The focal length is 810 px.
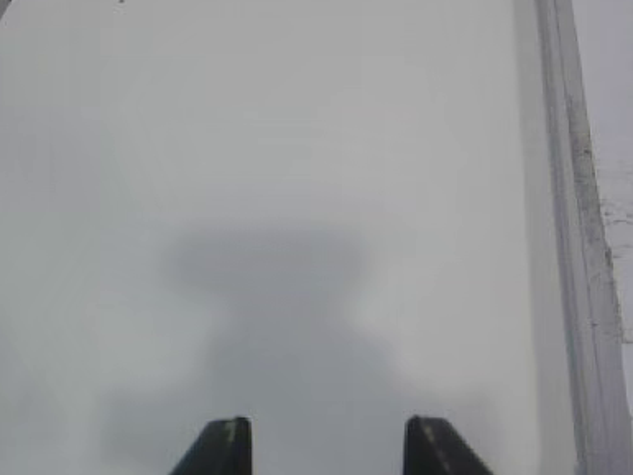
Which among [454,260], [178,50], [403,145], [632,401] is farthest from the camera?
[178,50]

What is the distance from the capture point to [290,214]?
420mm

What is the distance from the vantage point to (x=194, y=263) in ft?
1.322

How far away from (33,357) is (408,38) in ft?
0.957

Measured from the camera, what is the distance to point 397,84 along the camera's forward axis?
1.575 ft

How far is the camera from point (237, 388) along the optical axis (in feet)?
1.164

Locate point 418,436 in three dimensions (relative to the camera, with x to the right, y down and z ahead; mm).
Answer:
(14, 27, 109)

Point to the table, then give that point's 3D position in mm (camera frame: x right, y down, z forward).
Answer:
[198, 143], at (-67, -53, 461)

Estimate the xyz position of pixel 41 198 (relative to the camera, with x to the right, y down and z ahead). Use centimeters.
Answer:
(-15.0, -2.1, 44.3)

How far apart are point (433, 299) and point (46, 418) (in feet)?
0.596

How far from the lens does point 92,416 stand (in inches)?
13.83

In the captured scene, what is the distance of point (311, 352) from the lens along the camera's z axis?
1.193ft

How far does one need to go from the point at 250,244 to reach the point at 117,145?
0.371 feet

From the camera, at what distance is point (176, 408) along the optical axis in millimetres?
350

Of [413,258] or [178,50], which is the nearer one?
[413,258]

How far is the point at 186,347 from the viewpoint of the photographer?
371 millimetres

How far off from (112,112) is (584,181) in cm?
27.1

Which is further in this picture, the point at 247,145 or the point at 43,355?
the point at 247,145
